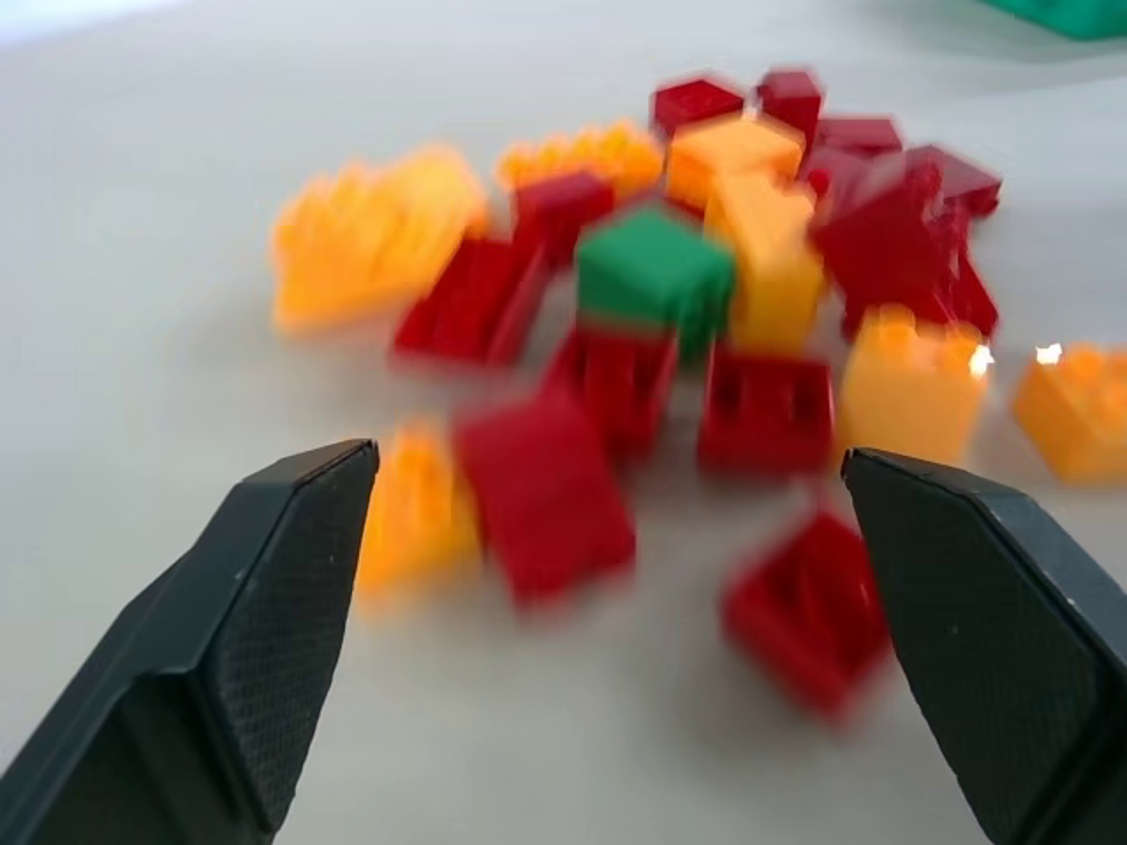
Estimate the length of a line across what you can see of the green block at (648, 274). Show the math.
True size ≈ 4.7 cm
Edges: (582, 243), (727, 311)
Size in the image = √((727 − 582)² + (311 − 243)²) = 160 px
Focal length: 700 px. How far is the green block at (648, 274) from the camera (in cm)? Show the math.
Distance from the camera = focal length × true size / size in the image = 700 × 4.7 / 160 = 20.6 cm
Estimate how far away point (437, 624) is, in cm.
14.4
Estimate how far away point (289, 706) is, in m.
0.070
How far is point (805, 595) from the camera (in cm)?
13.5
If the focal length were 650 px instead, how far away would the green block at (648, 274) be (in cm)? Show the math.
Distance from the camera = focal length × true size / size in the image = 650 × 4.7 / 160 = 19.1 cm
